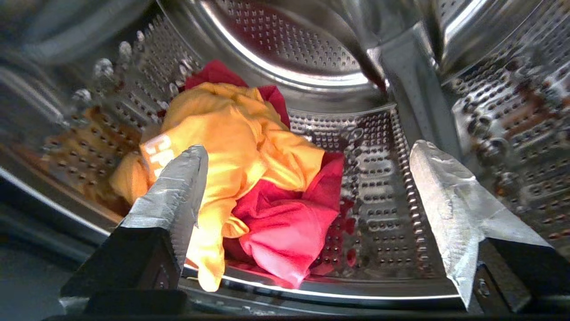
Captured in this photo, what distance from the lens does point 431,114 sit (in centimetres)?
47.0

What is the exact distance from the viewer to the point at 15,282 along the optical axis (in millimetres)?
233

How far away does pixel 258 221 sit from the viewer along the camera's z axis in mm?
308

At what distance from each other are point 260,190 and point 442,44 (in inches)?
16.24

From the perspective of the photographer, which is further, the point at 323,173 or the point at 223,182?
the point at 323,173

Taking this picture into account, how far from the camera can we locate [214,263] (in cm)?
25.8

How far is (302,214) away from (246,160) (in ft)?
0.273

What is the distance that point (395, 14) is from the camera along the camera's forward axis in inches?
19.44

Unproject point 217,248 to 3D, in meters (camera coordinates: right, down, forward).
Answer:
(-0.062, 0.077, 0.255)

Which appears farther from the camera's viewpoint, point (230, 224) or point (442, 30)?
point (442, 30)

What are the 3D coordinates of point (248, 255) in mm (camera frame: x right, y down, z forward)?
(-41, 98, 303)

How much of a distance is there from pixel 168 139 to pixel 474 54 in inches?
19.24

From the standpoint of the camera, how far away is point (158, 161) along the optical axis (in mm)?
262

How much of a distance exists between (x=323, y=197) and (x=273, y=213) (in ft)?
0.257

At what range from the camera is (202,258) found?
0.254 metres

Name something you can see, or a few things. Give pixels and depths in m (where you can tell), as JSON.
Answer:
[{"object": "crumpled yellow-orange garment", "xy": [231, 147], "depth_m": 0.281}, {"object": "perforated steel drum", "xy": [383, 187]}]

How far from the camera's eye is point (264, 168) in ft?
1.079

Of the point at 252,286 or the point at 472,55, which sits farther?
the point at 472,55
